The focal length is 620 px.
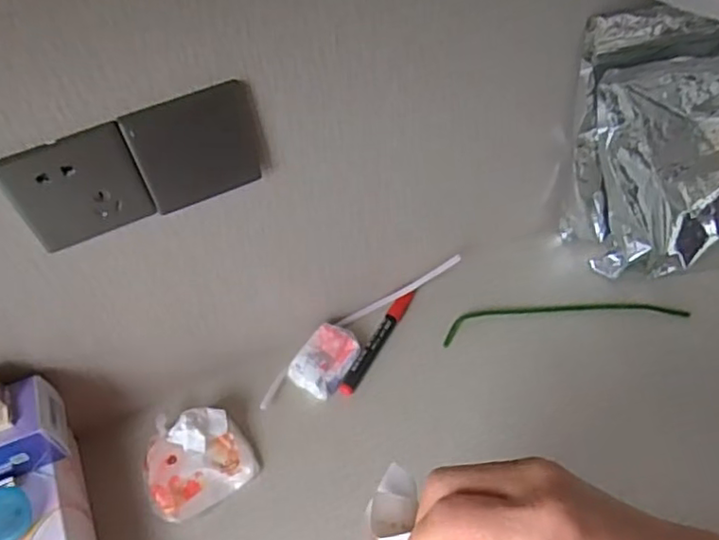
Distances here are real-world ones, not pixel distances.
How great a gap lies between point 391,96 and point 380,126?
1.14 inches

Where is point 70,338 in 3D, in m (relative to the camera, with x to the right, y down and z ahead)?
(-0.255, 0.061, 0.546)

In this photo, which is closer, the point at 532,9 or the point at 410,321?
the point at 532,9

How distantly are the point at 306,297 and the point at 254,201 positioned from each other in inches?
6.24

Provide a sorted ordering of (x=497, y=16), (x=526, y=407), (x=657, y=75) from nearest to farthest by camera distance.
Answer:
1. (x=497, y=16)
2. (x=657, y=75)
3. (x=526, y=407)

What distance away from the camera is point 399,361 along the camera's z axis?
0.67m

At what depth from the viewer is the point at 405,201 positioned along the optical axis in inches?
23.97

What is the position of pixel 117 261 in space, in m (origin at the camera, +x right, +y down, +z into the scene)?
(-0.196, -0.007, 0.502)

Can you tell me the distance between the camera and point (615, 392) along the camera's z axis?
62.9 cm

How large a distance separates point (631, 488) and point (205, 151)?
497mm

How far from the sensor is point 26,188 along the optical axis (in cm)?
41.1

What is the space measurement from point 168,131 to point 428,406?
37.9 cm

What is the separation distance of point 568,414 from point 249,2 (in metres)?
0.49

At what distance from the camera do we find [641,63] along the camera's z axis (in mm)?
553

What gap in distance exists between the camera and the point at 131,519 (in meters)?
0.59

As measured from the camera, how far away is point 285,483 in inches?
23.73

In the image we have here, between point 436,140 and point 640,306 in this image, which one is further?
point 640,306

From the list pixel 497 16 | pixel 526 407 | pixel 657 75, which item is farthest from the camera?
pixel 526 407

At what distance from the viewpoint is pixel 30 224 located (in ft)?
1.42

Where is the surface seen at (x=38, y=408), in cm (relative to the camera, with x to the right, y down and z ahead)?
(-27.2, 11.8, 52.5)

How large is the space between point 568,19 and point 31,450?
0.59m

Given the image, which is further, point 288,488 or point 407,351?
point 407,351

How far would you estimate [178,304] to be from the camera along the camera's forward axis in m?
0.58
